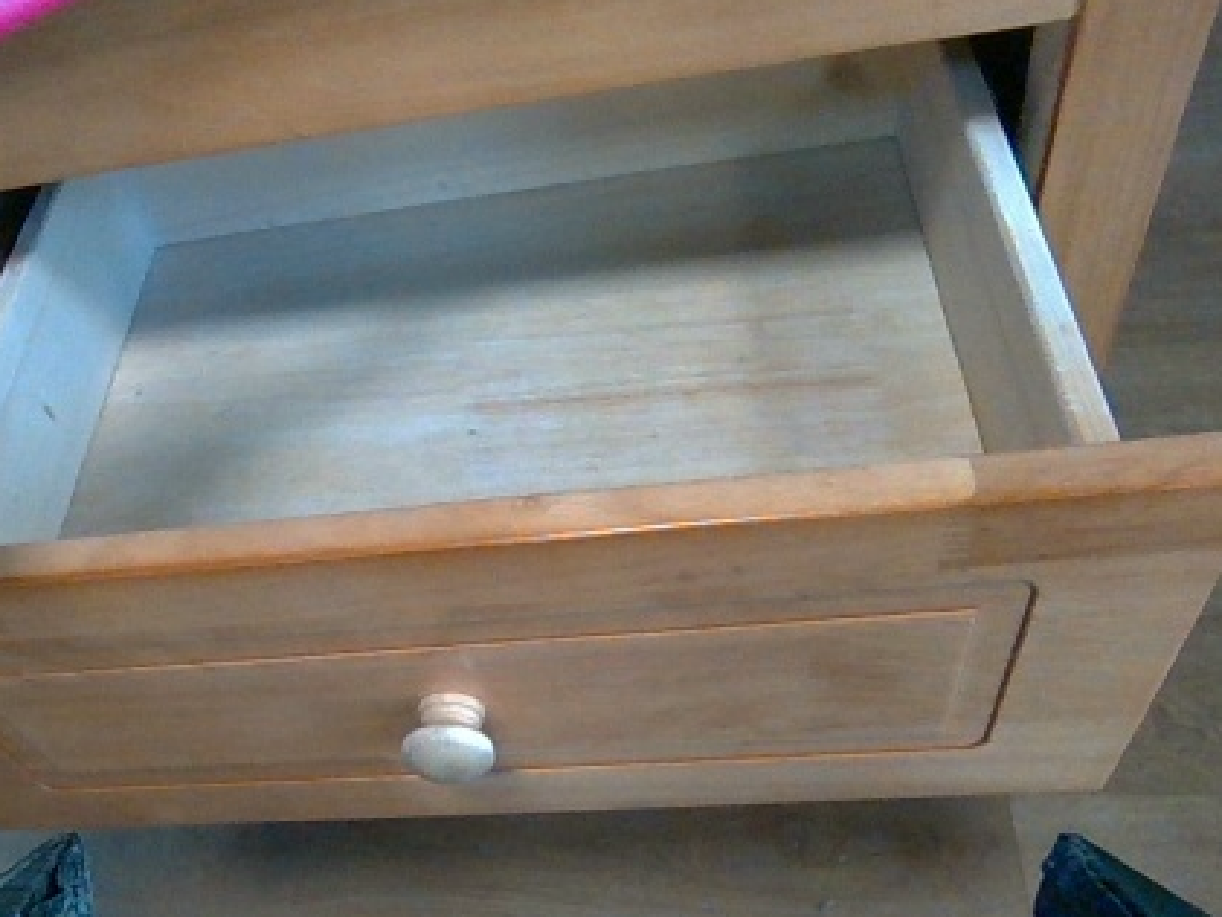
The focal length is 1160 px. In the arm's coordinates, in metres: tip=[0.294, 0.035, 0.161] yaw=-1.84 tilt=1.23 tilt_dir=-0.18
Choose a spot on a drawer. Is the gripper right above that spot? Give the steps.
Drawer: at (506, 634)
Spot straight below the gripper: below the image
Gap right in the image ≈ -0.025 m
Gap up in the image ≈ 0.130 m
Image right, in the arm's axes = (cos(yaw), sin(yaw)) = (cos(-1.84), sin(-1.84)) = (-0.266, -0.964)
Image up, in the arm's axes = (-sin(yaw), cos(yaw)) = (0.964, -0.266)
Move = gap right × image right + gap up × image up = -0.025 × (-0.266, -0.964) + 0.130 × (0.964, -0.266) = (0.132, -0.010) m
Goal = tip + move = (0.294, 0.035) + (0.132, -0.010) = (0.426, 0.025) m
Distance to move = √(0.132² + (-0.010)²) = 0.132 m
Lined up (within 0.02 m)? 0.132 ≥ 0.02, so no
